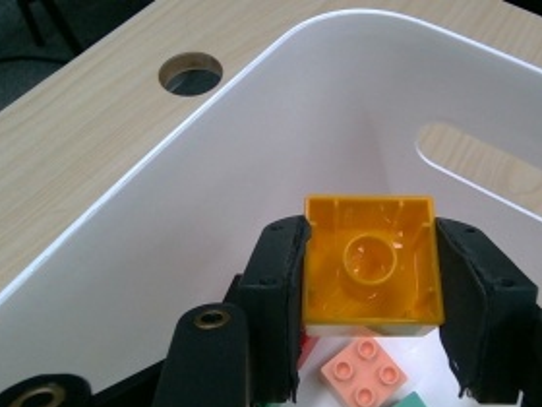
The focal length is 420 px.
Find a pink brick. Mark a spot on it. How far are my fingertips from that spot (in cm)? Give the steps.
Where the fingertips would meet: pixel (370, 260), depth ≈ 11.4 cm
Pink brick: pixel (364, 373), depth ≈ 20.7 cm
Ahead = object depth - fingertip depth = 20.7 - 11.4 = 9.3 cm
Right of the fingertips ≈ 0.5 cm
Down from the fingertips ≈ 6.2 cm
Distance = √(ahead² + right² + down²) = √(9.3² + 0.5² + 6.2²) = 11.2 cm
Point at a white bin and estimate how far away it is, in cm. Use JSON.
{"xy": [215, 154], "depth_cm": 13.3}
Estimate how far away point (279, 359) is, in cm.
7.6
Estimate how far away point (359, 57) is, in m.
0.158
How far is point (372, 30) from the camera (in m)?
0.149
